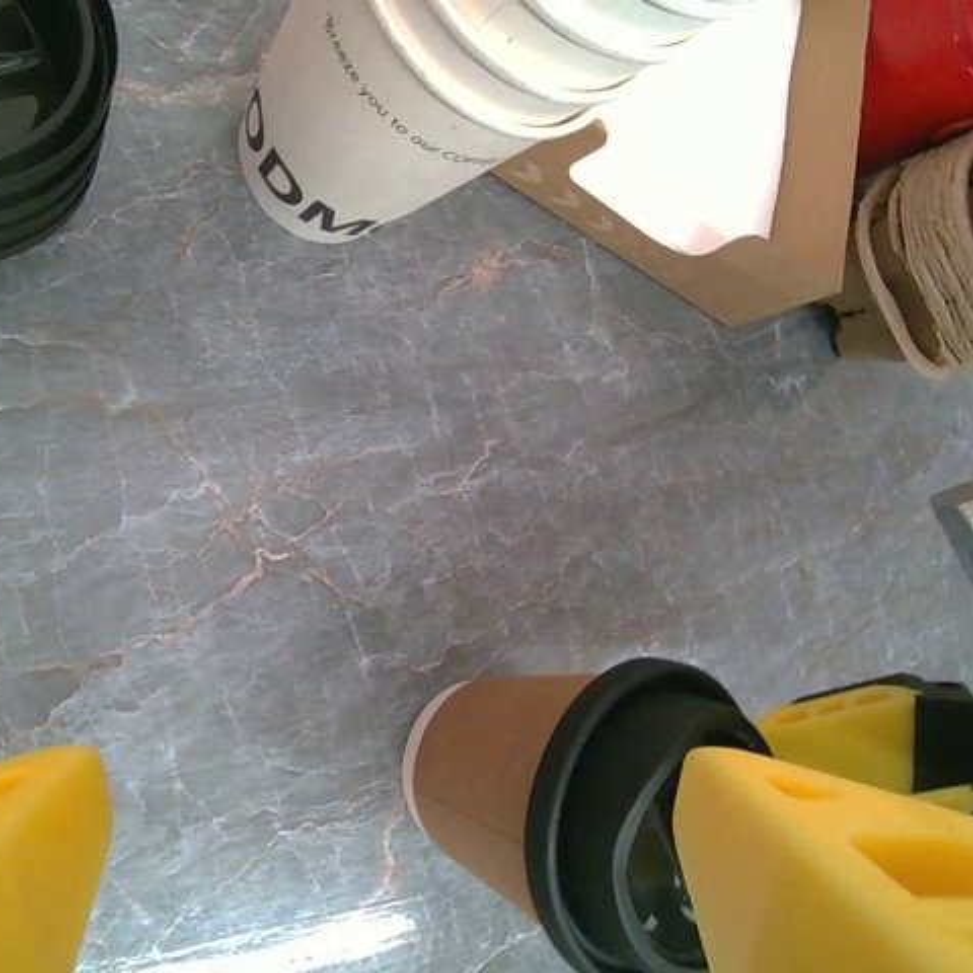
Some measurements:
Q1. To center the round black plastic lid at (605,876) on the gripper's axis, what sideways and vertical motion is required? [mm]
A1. Right: 51 mm, down: 93 mm

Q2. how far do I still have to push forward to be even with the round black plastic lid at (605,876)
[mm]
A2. 61 mm

